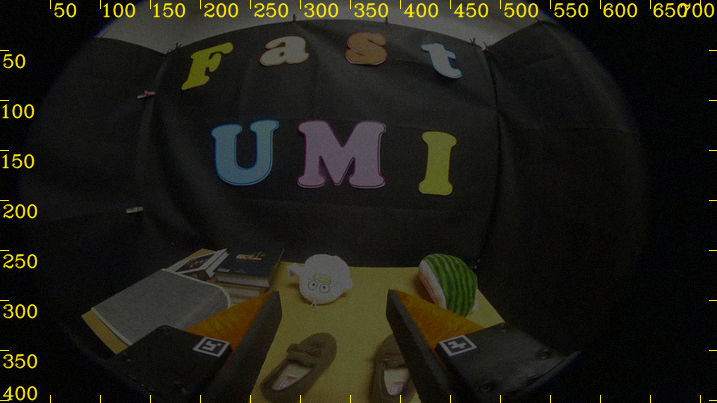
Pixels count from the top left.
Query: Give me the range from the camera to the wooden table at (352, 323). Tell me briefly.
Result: Around 49.5 cm.
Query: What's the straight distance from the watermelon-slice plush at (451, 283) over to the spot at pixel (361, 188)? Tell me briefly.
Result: Approximately 57.7 cm.
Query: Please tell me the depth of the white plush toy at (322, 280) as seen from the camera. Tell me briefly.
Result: Somewhere near 58.3 cm.
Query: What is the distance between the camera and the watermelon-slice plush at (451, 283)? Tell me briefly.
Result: About 49.6 cm from the camera.
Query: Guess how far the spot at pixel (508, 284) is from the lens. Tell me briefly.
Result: Approximately 91.0 cm.
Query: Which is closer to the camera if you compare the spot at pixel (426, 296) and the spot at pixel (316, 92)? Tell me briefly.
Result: Closer: the spot at pixel (426, 296)
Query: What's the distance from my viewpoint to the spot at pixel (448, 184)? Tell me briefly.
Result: I'd estimate 96.3 cm.
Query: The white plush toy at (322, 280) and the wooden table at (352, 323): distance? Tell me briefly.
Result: Best guess: 16.9 cm.
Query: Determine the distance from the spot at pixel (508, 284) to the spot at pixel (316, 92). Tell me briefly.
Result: Just about 145.9 cm.
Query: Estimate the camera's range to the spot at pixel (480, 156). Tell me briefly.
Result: About 95.0 cm from the camera.
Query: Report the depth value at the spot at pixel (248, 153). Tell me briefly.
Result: Its depth is about 83.8 cm.
